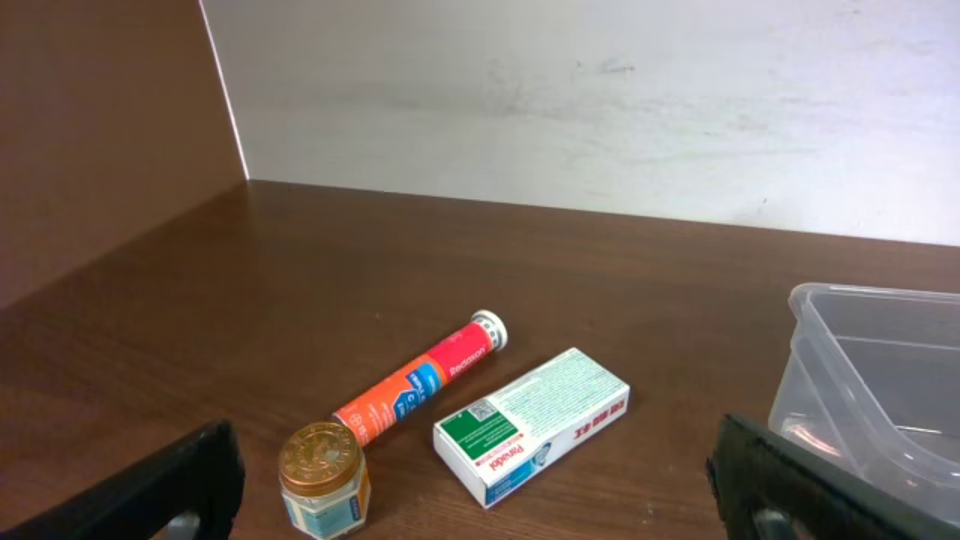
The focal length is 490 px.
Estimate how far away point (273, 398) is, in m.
0.344
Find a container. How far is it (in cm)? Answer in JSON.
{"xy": [885, 437], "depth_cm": 18.9}
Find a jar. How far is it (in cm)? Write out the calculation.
Pixel: (324, 482)
Edges: (282, 489), (366, 471)
Apparent size = sqrt((366 - 282)^2 + (489 - 471)^2) = 86 px
Real size ≈ 4.0 cm
Distance from the camera = focal length * real size / apparent size = 490 * 4.0 / 86 = 22.8 cm
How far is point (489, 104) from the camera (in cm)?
59.2
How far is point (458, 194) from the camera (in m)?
0.662
